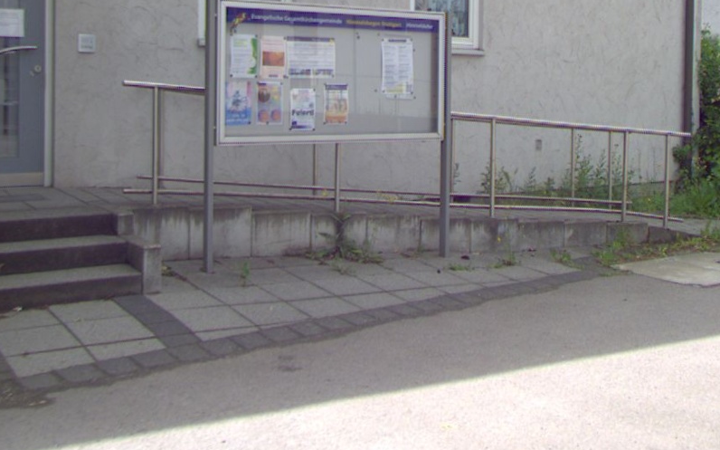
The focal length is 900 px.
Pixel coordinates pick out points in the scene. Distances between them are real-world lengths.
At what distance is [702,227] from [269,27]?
5128mm

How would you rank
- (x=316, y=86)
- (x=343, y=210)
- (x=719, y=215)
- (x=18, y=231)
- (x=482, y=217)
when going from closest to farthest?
(x=18, y=231)
(x=316, y=86)
(x=343, y=210)
(x=482, y=217)
(x=719, y=215)

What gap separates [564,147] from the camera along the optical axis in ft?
34.5

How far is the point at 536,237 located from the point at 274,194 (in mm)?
2489

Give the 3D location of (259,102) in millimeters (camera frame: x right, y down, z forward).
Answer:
(-727, -845, 6367)

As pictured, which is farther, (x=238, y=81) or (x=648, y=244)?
(x=648, y=244)

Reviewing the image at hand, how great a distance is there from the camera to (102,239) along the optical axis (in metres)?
5.85

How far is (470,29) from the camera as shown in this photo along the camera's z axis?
31.3ft

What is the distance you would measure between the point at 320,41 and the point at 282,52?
1.11ft

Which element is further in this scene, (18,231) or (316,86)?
(316,86)

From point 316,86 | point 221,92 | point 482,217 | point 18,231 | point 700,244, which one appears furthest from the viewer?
point 700,244

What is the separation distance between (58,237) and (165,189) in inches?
71.1

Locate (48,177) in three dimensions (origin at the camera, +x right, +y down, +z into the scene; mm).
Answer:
(-2565, -373, 7306)

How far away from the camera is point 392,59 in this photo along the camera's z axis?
6.97 m

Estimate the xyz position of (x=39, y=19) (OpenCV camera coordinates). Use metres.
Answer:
(-2.62, -1.60, 7.09)

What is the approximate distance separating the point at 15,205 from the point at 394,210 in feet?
9.77

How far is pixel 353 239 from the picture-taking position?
7.21 meters

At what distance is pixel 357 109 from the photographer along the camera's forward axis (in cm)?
687

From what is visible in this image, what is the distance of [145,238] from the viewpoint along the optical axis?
21.0ft

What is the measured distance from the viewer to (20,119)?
23.4 ft

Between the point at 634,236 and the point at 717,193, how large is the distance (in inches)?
103

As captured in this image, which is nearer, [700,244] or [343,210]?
[343,210]

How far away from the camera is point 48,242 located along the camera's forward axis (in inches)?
222
